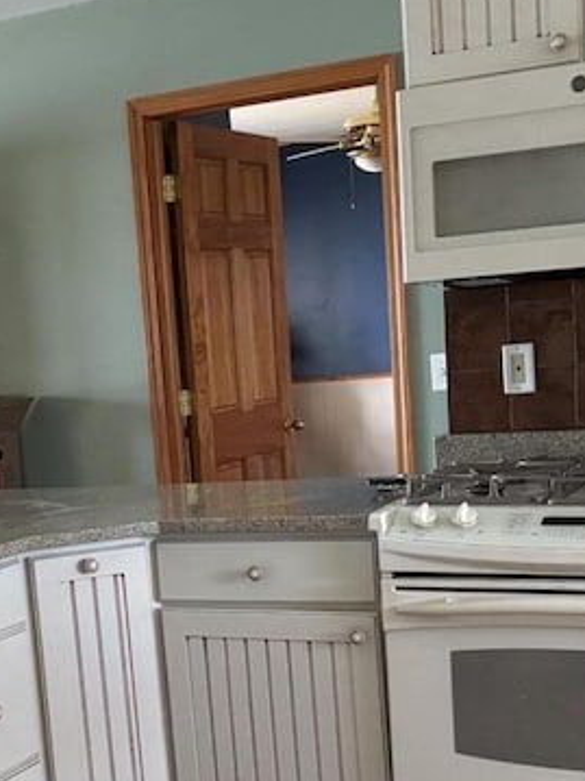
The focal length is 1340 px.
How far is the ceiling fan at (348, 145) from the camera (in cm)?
518.8
